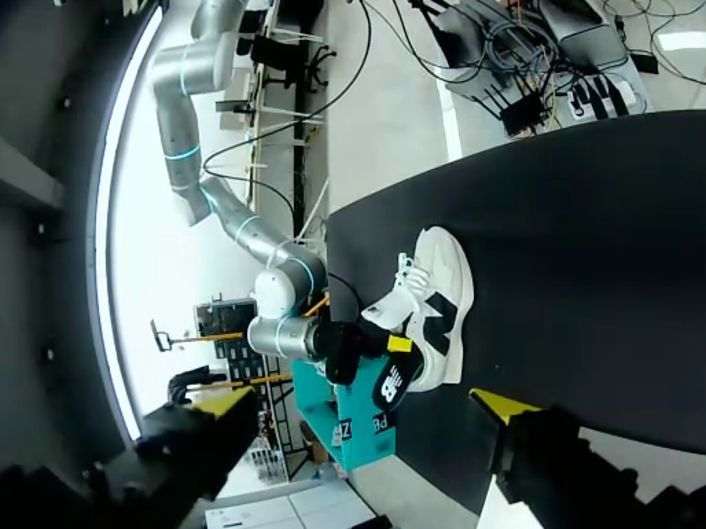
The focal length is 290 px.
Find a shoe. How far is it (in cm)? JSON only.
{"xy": [438, 279], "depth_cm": 45.0}
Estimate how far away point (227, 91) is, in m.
2.741
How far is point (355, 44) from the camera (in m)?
2.008
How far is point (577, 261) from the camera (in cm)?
28.9
